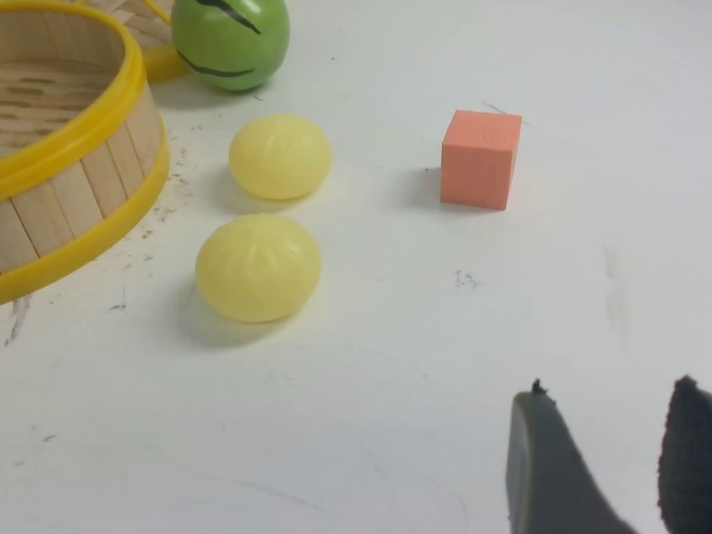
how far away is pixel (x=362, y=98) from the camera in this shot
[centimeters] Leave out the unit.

43.0

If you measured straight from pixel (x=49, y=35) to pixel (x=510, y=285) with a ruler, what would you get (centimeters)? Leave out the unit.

31.7

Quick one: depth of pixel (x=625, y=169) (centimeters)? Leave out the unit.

36.9

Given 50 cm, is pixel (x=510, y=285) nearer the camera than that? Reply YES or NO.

YES

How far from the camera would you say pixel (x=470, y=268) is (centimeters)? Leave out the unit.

32.0

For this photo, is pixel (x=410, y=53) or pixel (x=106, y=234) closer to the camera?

pixel (x=106, y=234)

